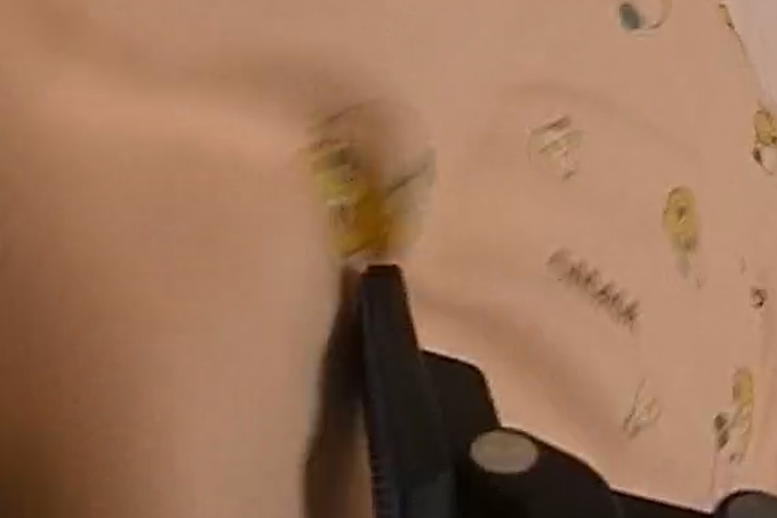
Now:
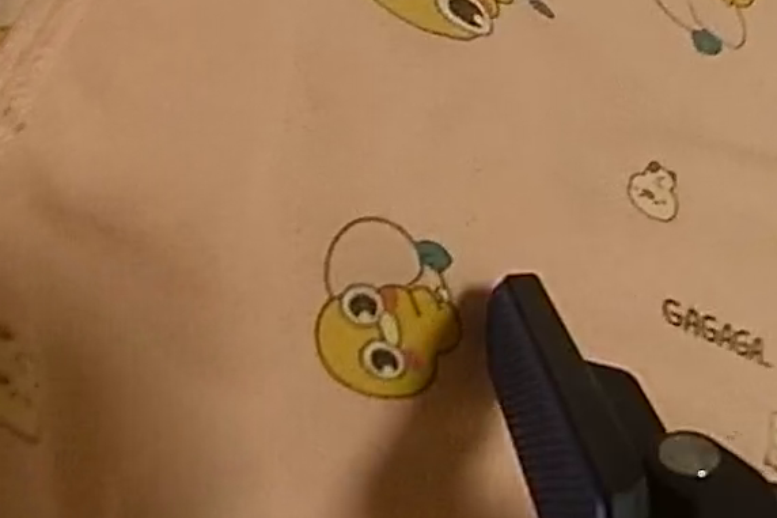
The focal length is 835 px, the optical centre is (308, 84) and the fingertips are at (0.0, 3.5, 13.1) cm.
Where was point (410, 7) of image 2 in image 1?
out of view
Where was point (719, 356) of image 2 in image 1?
[597, 317]
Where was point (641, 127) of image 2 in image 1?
[562, 81]
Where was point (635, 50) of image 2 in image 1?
[570, 7]
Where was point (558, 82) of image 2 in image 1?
[504, 20]
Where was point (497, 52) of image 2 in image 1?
out of view
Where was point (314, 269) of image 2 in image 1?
[268, 154]
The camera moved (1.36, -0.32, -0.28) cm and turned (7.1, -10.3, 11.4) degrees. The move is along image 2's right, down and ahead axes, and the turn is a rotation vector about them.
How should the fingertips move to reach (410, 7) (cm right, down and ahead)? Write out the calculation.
Match in image 1: out of view, so can't triangulate
Depth ≈ 13.9 cm
Right of the camera = (x − centre x) × depth / focal length = (410 − 308) × 13.9 / 835 = 1.7 cm
Down from the camera = (y − centre y) × depth / focal length = (7 − 84) × 13.9 / 835 = -1.3 cm
Offset = (right, down, depth) − fingertips = (1.7, -1.3, 13.9) − (0.0, 3.5, 13.1) = (1.7, -4.8, 0.8) cm
Between the fingers? no
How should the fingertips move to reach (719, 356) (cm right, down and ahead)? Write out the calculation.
Match in image 1: (597, 317)
Lens distortion: too large to triangulate
Depth ≈ 13.7 cm
Right of the camera ≈ 7.7 cm
Down from the camera ≈ 5.1 cm
Offset = (right, down, depth) − fingertips = (7.7, 5.1, 13.7) − (0.0, 3.5, 13.1) = (7.7, 1.6, 0.6) cm
Between the fingers? no
